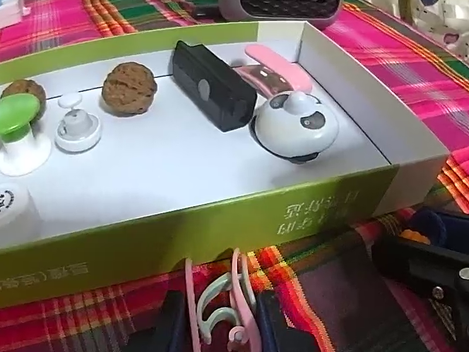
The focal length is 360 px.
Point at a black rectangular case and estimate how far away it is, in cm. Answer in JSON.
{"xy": [214, 84], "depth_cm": 18.3}
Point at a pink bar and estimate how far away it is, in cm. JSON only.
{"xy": [276, 65], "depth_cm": 19.9}
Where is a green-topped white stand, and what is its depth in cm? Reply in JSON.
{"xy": [13, 131], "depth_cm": 15.1}
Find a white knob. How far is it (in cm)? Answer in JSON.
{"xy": [78, 125], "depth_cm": 16.3}
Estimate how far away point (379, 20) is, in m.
0.358
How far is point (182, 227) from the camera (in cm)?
11.5
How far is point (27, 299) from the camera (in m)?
0.119
